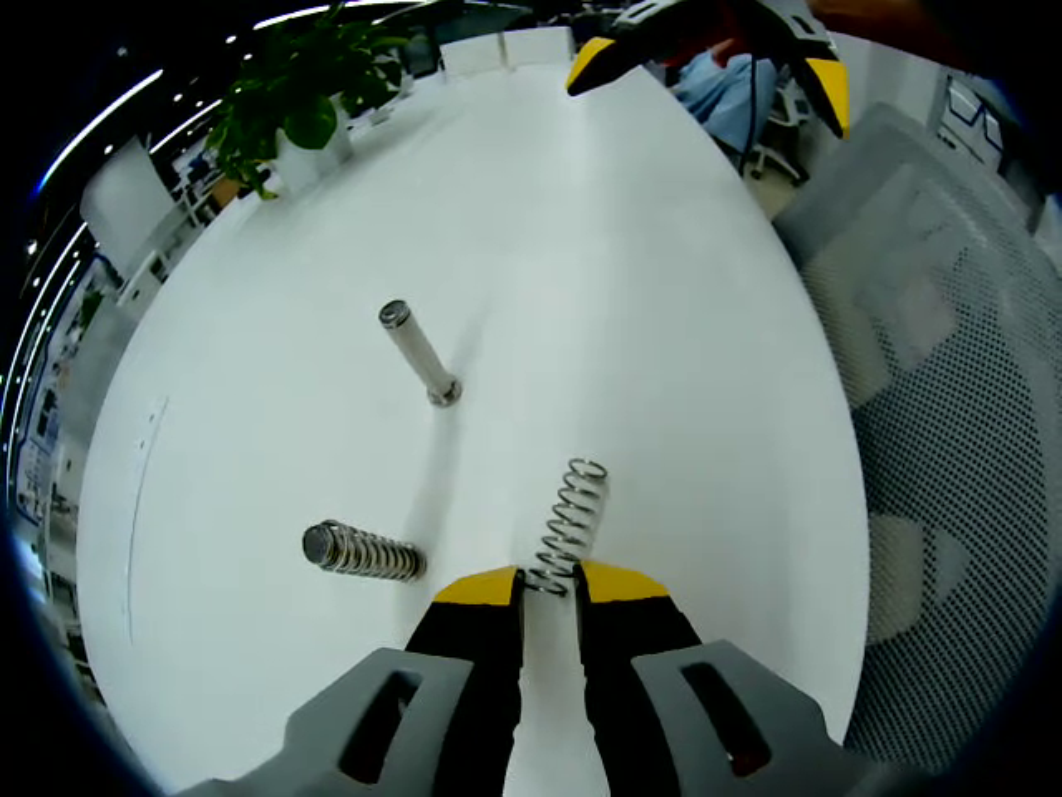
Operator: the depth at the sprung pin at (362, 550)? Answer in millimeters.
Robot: 94 mm
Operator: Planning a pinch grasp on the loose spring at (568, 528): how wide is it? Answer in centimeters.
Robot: 2.0 cm
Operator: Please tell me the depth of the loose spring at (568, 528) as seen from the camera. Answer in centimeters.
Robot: 13.1 cm
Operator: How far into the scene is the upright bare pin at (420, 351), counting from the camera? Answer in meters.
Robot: 0.133 m
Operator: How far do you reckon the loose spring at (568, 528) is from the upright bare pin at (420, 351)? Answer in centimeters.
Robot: 9.1 cm
